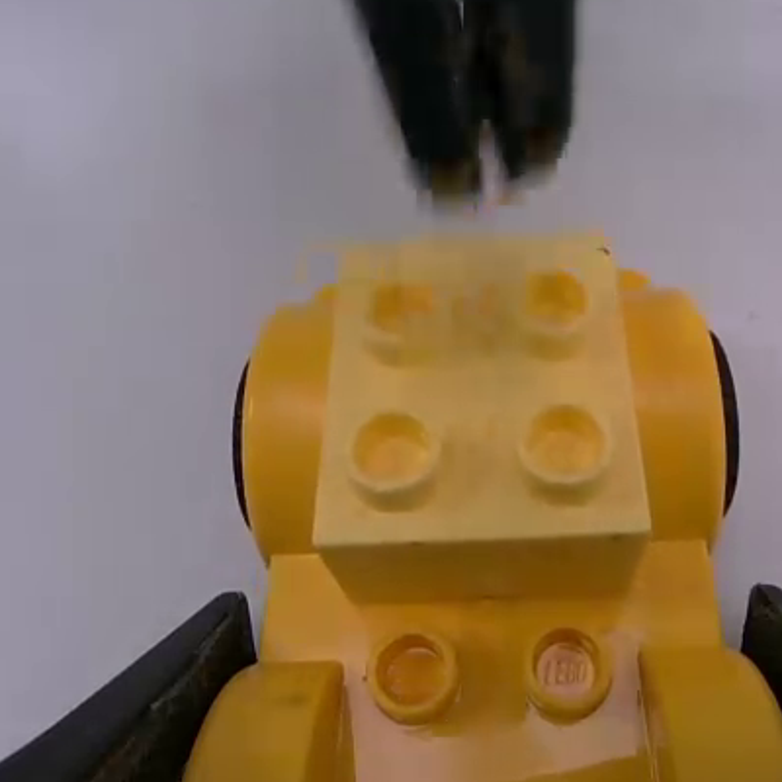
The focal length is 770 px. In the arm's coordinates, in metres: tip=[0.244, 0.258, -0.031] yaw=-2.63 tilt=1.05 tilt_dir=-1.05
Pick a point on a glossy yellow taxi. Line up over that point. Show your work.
Glossy yellow taxi: at (479, 661)
Spot straight below the gripper: (502, 636)
Gap right in the image ≈ -0.002 m
Gap up in the image ≈ -0.006 m
Image right, in the arm's axes = (cos(yaw), sin(yaw)) = (cos(-2.63), sin(-2.63)) = (-0.872, -0.490)
Image up, in the arm's axes = (-sin(yaw), cos(yaw)) = (0.490, -0.872)
Move = gap right × image right + gap up × image up = -0.002 × (-0.872, -0.490) + (-0.006) × (0.490, -0.872) = (-0.001, 0.006) m
Target = tip + move = (0.244, 0.258) + (-0.001, 0.006) = (0.243, 0.264) m
Length of the move = √((-0.001)² + 0.006²) = 0.006 m
Lined up before moving (within 0.02 m)? 0.006 < 0.02, so yes
